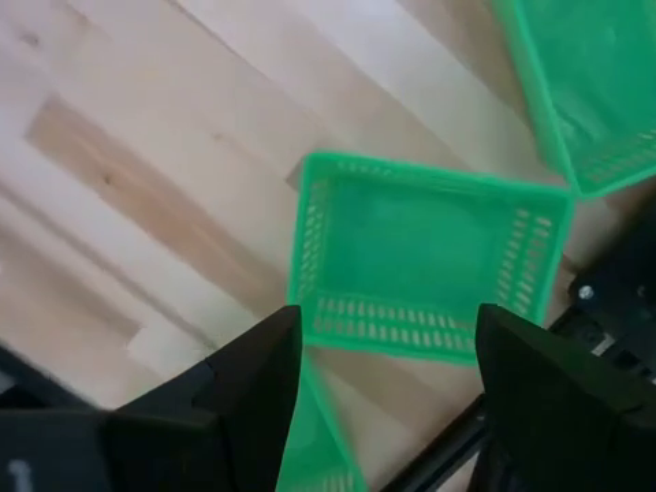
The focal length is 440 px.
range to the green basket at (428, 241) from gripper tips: 21 cm
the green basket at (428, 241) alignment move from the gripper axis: right 5 cm, down 5 cm
